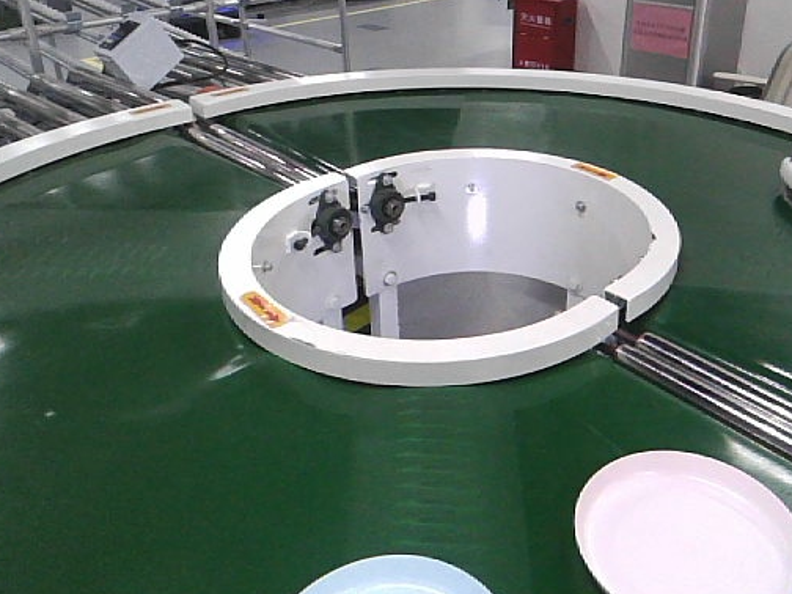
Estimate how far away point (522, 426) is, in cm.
77.4
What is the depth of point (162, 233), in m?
1.172
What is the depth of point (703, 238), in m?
1.150
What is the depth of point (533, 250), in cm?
137.9
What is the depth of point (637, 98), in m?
1.717
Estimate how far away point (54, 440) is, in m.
0.764
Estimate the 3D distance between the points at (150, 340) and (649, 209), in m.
0.699
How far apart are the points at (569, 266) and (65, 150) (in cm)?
93.6
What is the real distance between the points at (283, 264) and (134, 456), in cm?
44.6
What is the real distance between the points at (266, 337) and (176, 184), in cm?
57.5
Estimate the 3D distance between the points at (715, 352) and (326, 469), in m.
0.462
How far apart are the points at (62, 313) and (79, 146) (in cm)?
58.5
